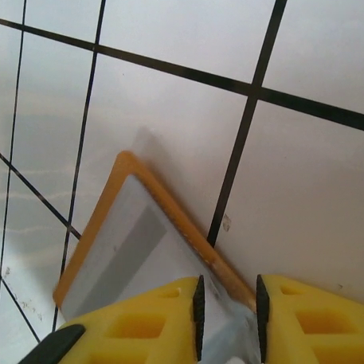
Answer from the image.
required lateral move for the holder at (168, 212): left
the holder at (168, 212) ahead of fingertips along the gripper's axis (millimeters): 38
